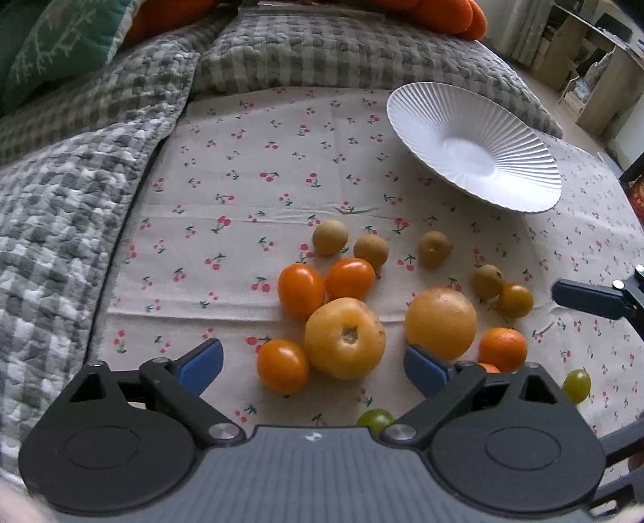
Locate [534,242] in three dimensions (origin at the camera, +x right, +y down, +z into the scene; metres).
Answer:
(0.229, -0.034, 0.247)

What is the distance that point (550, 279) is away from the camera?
9.07 inches

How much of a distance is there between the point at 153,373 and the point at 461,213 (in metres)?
0.28

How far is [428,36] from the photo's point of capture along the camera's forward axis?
0.34 meters

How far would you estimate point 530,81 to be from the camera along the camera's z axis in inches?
52.58

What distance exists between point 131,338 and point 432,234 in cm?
24.9

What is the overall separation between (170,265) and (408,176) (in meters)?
0.24

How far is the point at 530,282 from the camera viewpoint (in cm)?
22.7

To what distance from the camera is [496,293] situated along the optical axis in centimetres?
21.1

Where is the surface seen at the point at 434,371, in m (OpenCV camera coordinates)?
(0.049, 0.038, 0.109)

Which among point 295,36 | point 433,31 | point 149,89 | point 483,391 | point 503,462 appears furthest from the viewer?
point 433,31

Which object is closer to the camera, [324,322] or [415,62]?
[324,322]

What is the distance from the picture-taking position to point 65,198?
0.630ft

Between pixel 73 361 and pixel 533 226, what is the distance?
44.9cm

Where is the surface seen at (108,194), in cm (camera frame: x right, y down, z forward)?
(-18.2, -7.2, 21.5)

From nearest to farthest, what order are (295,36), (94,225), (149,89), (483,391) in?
(483,391), (94,225), (149,89), (295,36)

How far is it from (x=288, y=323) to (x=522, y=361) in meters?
0.17

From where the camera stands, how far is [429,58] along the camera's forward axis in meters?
0.32

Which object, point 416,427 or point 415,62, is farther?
point 415,62

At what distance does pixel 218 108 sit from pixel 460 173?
0.972ft

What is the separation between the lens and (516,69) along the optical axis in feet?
4.60

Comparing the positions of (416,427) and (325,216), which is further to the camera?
(325,216)

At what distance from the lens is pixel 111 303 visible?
8.19 inches
